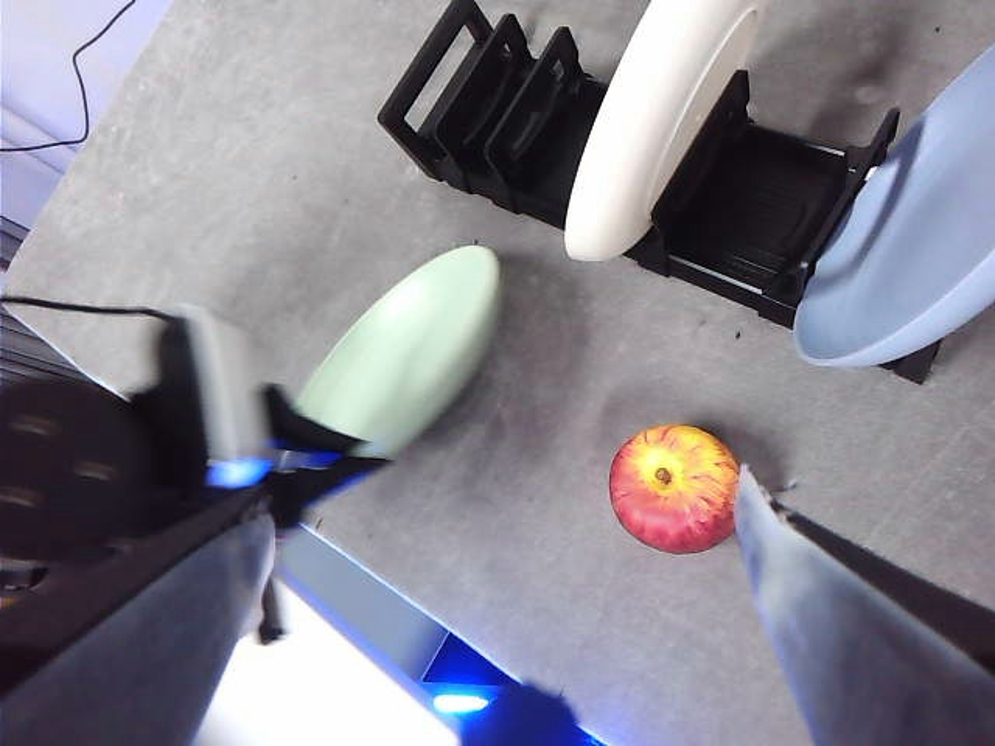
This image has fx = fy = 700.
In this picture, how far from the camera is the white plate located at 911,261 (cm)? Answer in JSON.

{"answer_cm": 37.6}

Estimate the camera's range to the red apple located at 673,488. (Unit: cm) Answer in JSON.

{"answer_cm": 37.5}

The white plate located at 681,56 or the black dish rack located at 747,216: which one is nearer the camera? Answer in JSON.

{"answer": "white plate"}

